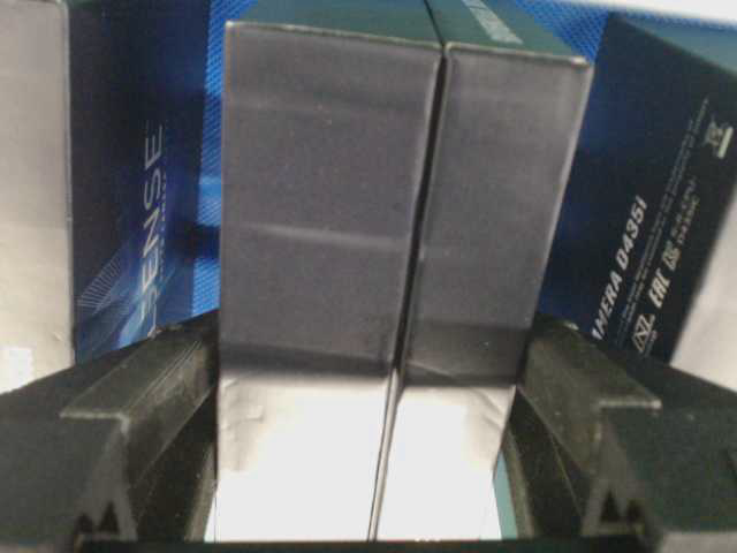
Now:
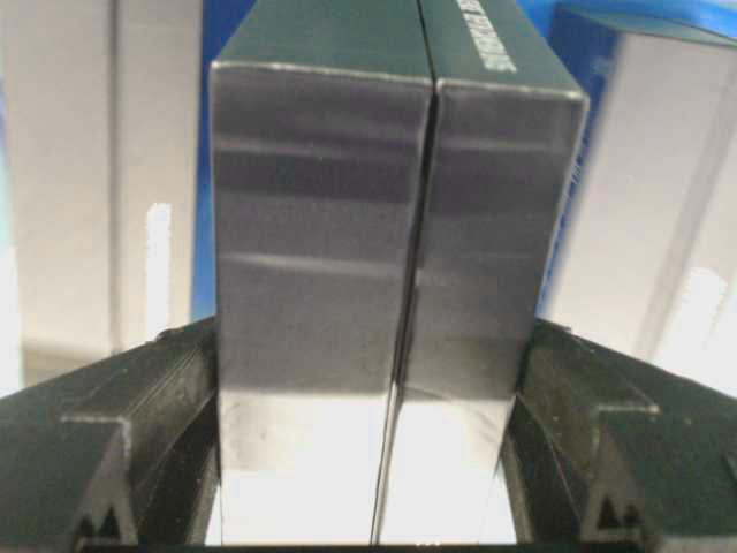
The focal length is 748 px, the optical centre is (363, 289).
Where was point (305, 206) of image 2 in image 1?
moved
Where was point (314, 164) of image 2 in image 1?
moved
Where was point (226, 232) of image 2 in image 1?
moved
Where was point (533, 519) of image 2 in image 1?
on the gripper
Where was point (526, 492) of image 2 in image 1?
on the gripper
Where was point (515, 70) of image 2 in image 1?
moved
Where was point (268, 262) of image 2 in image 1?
moved
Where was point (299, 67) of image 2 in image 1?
moved
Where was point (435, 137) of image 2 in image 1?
moved
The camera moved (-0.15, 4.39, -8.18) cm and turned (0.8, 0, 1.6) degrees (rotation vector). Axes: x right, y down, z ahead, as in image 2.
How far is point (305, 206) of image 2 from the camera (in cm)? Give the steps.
Match in image 1: it moved, so can't triangulate
Depth by eye ≈ 10.6 cm
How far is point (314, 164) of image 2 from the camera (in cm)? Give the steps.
Match in image 1: it moved, so can't triangulate
Depth by eye ≈ 10.2 cm
